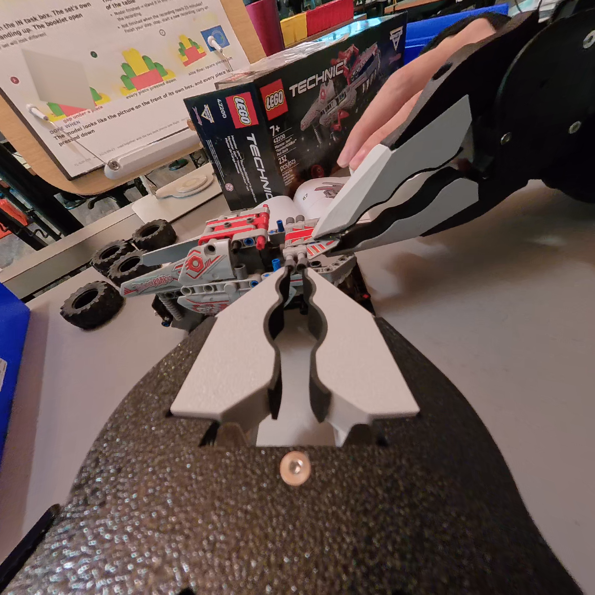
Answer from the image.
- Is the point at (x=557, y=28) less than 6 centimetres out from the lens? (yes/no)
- no
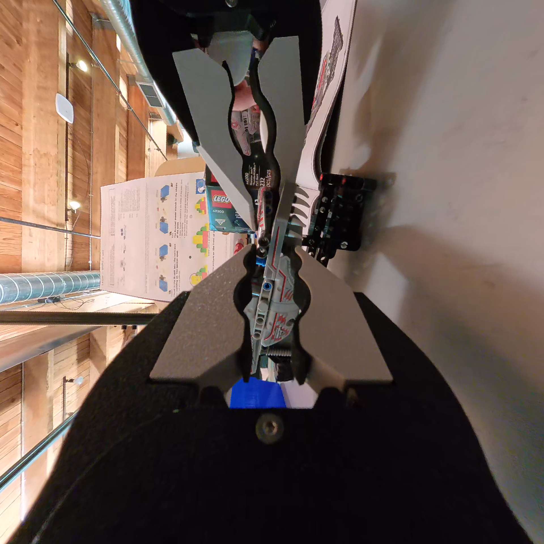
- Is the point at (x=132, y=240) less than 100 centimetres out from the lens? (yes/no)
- yes
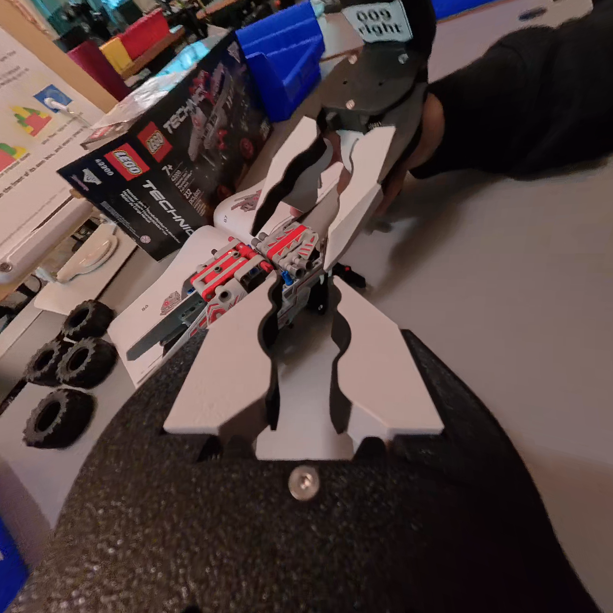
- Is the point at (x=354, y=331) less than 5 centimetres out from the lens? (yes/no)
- no
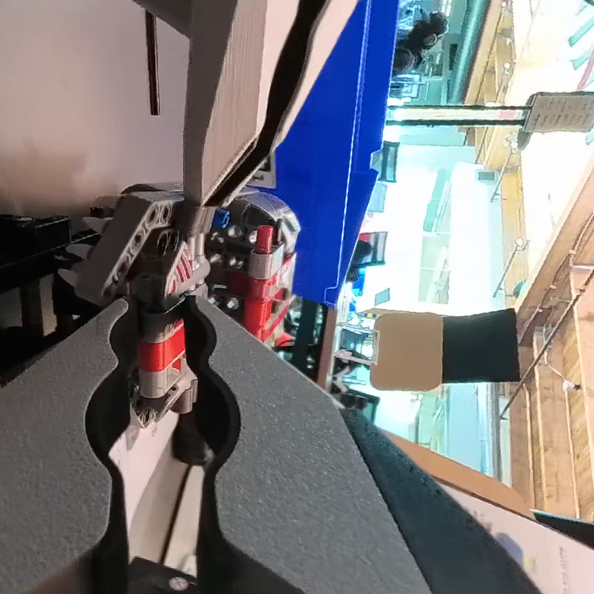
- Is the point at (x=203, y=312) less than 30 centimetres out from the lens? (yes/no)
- yes
